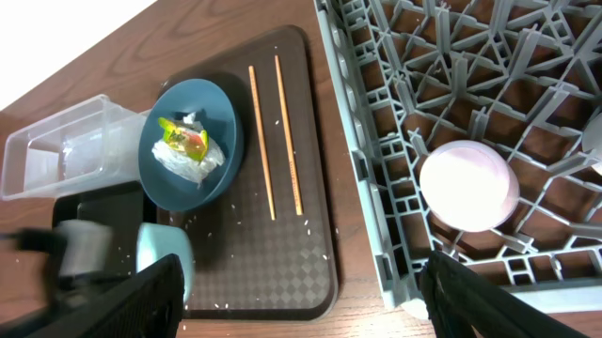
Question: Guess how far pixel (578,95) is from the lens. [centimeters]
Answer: about 28.2 cm

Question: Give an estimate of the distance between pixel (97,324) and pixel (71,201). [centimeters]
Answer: about 70.2 cm

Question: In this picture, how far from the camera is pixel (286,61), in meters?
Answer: about 0.446 m

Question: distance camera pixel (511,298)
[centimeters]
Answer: about 6.5 cm

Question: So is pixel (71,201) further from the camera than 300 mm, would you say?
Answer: yes

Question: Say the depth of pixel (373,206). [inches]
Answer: about 10.6 in

